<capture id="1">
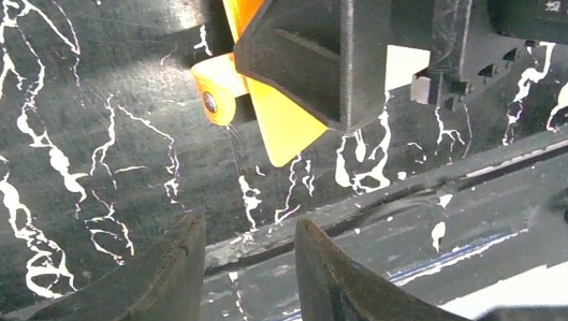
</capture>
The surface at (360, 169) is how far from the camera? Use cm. 31.6 centimeters
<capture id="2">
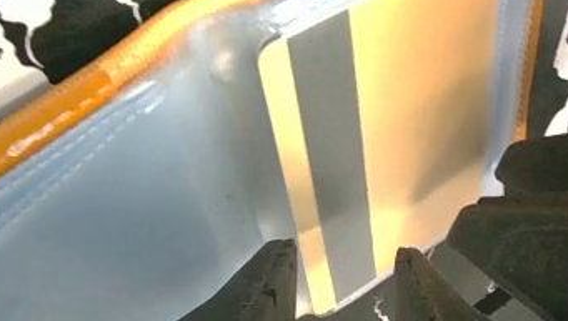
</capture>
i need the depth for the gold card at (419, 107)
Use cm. 15.2 centimeters
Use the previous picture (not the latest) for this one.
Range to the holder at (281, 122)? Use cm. 22.9 centimeters
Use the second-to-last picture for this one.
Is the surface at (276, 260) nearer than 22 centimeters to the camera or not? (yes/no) No
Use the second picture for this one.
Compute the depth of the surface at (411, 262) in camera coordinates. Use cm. 12.7 centimeters
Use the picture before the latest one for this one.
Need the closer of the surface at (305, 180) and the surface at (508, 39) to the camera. The surface at (508, 39)
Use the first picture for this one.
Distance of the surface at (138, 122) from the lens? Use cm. 24.9 centimeters
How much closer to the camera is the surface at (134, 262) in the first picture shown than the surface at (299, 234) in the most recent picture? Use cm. 5.5 centimeters
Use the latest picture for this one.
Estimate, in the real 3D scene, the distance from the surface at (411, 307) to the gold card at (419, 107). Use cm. 5.4 centimeters
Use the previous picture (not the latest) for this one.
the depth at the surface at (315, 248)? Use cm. 11.0 centimeters
